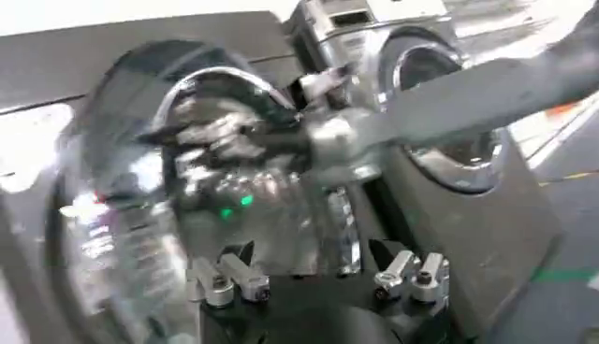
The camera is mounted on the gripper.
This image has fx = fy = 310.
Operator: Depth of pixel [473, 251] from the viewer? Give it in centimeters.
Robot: About 82.8 cm.
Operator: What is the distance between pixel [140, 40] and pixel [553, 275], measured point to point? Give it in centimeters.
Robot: Just about 119.3 cm.
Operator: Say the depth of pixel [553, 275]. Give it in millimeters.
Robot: 857 mm or so.
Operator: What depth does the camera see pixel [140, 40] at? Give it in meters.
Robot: I'd estimate 0.614 m.
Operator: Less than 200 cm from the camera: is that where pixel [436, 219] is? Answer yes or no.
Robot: yes
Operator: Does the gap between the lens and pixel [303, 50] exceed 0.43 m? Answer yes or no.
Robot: yes
